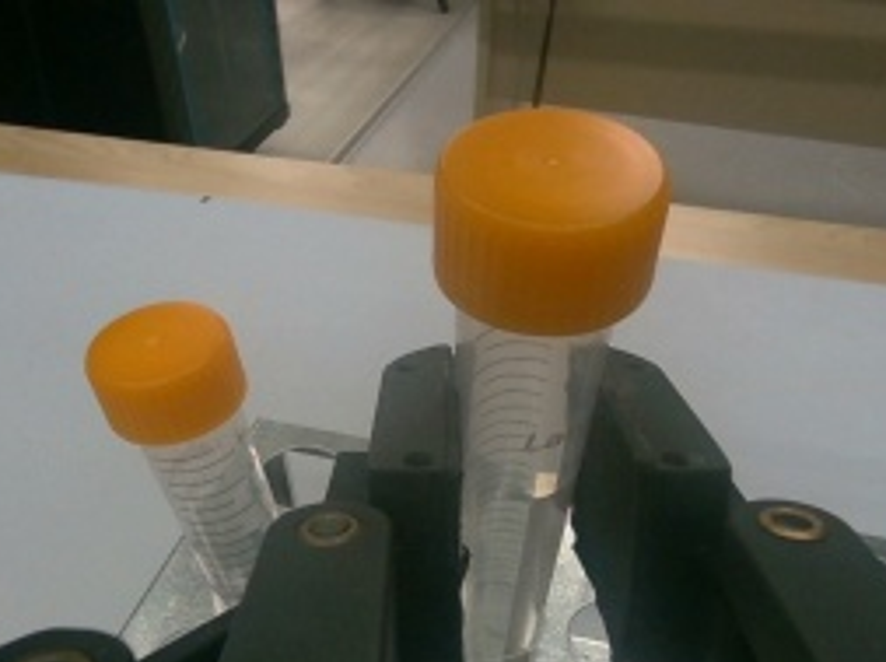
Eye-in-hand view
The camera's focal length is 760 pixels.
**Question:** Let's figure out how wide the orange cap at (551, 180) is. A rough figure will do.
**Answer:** The orange cap at (551, 180): about 2 centimetres.

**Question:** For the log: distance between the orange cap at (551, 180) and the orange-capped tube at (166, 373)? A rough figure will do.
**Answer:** Roughly 7 centimetres.

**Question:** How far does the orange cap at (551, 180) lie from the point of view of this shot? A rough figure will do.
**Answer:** It's roughly 6 centimetres from the lens.

